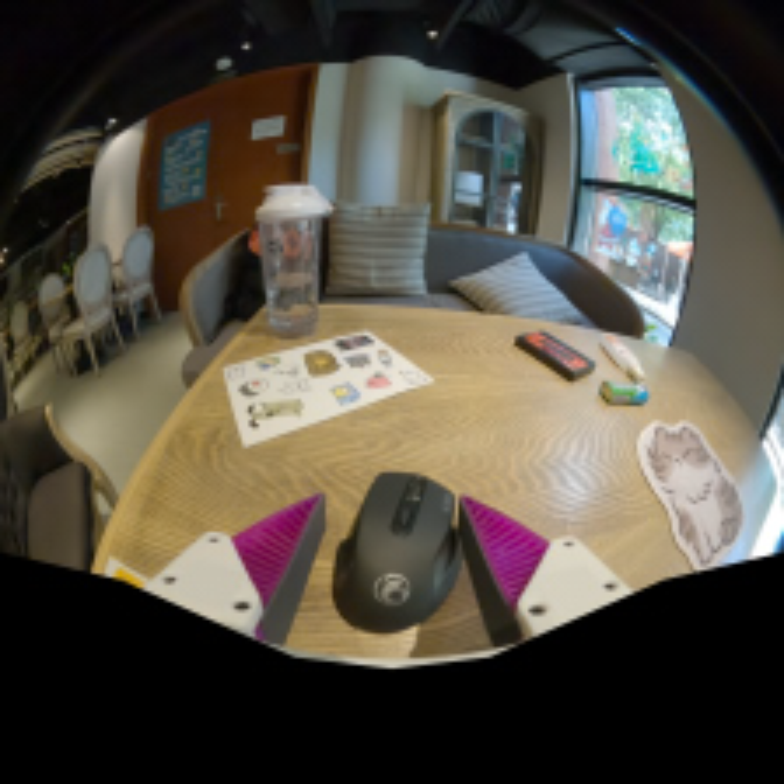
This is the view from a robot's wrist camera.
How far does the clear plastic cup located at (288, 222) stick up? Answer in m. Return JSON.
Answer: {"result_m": 0.211}
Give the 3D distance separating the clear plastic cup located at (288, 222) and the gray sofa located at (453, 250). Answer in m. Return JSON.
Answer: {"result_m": 1.127}
